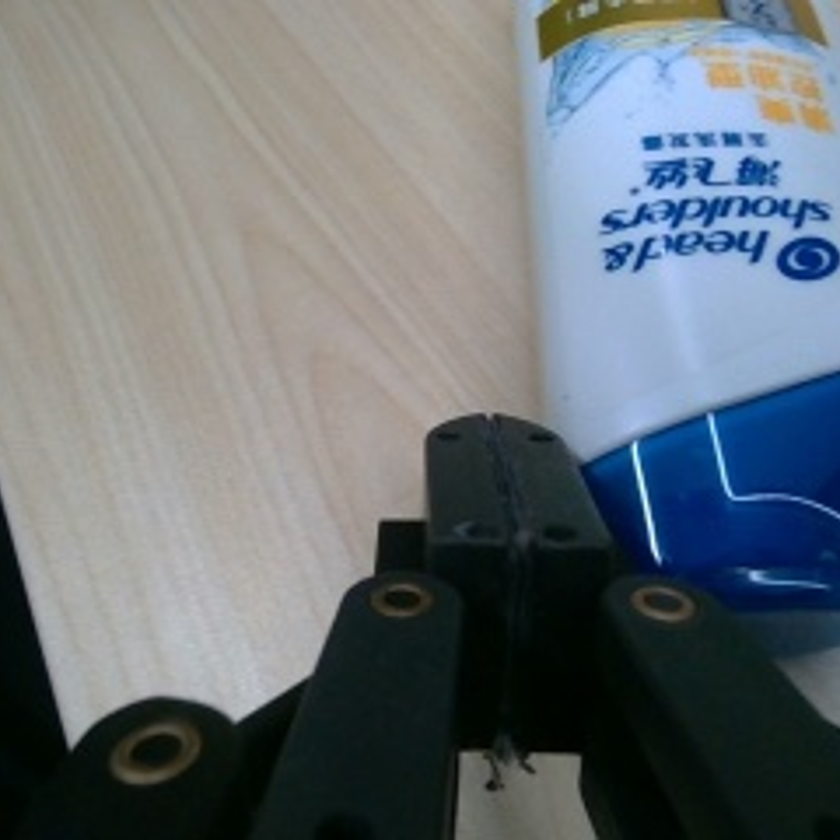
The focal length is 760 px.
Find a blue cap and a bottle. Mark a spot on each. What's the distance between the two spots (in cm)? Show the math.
Blue cap: pixel (771, 498), depth ≈ 9.7 cm
Bottle: pixel (740, 341), depth ≈ 10.2 cm
Gap across the image ≈ 2.1 cm
Depth gap = 10.2 − 9.7 = 0.5 cm
Distance = √(gap across the image² + depth gap²) = √(2.1² + 0.5²) = 2.2 cm
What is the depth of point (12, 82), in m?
0.218
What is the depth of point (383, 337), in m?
0.153
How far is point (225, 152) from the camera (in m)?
0.187
